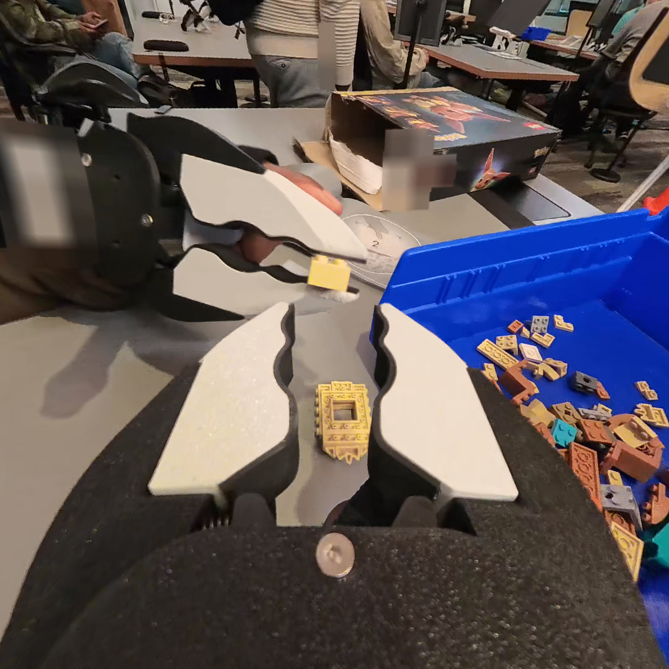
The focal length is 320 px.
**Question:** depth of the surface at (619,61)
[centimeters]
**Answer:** 256.5 cm

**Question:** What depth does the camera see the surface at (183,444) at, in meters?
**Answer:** 0.071 m

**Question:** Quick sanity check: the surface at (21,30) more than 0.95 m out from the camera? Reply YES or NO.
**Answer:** YES

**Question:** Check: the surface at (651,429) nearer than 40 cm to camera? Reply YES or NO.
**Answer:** YES

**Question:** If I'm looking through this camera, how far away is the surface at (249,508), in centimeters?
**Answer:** 5.9 cm

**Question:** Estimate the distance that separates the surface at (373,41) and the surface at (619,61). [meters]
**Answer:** 2.307 m

